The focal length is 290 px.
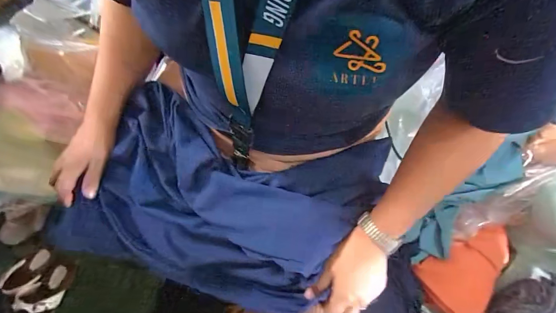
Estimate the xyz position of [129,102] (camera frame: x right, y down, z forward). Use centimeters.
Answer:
(-21.0, -7.7, 42.2)

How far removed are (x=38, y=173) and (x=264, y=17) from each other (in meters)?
1.020

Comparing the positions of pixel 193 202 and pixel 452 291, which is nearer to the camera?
pixel 193 202

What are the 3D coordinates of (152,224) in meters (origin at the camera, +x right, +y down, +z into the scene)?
(-0.178, 0.096, 0.423)

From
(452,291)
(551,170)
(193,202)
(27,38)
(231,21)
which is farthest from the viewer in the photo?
(27,38)

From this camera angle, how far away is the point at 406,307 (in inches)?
26.16

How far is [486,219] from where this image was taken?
655 millimetres

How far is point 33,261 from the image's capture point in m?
0.851

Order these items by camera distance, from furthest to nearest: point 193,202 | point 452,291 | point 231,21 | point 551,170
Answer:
1. point 452,291
2. point 551,170
3. point 193,202
4. point 231,21

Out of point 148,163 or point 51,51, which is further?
point 51,51

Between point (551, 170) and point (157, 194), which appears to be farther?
point (551, 170)

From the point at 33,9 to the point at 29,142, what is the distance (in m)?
0.371

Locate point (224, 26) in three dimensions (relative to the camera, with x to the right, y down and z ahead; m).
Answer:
(-0.039, -0.095, 0.214)

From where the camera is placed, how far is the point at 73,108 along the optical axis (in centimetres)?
82.2

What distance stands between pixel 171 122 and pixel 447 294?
68.4cm

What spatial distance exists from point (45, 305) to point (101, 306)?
133mm

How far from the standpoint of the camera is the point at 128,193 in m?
0.409

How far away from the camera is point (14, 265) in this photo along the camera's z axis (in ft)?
2.784

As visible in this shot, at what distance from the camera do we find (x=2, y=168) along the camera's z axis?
2.756ft

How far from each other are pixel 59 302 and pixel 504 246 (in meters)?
1.176

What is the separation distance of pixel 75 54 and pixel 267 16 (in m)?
0.819

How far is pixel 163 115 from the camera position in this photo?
0.406m

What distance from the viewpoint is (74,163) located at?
16.27 inches
